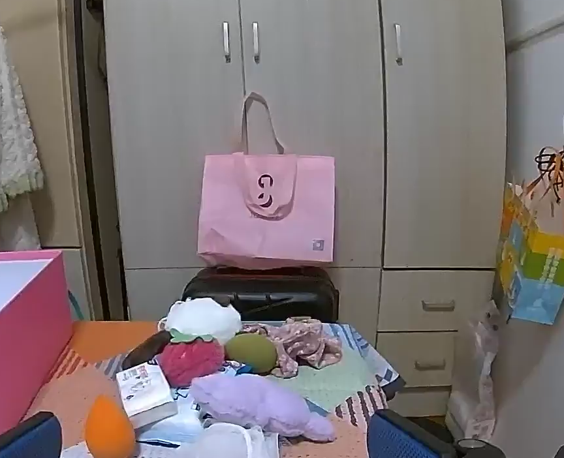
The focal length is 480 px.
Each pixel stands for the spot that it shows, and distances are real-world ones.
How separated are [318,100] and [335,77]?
75 millimetres

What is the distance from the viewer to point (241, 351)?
0.466 m

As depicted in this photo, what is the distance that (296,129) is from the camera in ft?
3.943

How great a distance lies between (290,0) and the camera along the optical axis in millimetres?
1127

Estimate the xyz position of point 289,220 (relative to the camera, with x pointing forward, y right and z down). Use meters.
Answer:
(1.119, 0.017, -0.019)

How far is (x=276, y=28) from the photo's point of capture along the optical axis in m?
1.143

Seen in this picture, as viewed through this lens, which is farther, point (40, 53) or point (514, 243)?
point (40, 53)

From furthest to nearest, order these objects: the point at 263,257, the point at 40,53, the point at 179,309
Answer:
the point at 40,53 → the point at 263,257 → the point at 179,309

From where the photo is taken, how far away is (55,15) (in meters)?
1.215

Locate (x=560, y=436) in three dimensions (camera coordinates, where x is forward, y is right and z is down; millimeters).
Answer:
(819, 594, 392)

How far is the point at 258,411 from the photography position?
34.0cm

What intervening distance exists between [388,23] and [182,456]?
113.7 centimetres

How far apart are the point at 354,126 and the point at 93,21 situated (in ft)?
2.891

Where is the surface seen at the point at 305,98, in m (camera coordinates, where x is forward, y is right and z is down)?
(1.185, 0.065, -0.325)

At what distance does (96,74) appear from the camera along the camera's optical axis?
1423 millimetres

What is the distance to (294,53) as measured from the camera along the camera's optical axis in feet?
3.802

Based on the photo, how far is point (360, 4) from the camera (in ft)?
3.710

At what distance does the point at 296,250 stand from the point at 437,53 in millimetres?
633

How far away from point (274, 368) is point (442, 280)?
939mm

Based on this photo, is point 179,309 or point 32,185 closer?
point 179,309

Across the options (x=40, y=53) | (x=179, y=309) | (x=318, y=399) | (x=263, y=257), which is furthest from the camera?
(x=40, y=53)

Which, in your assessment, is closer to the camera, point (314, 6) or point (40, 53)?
point (314, 6)

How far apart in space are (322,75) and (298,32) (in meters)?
0.123
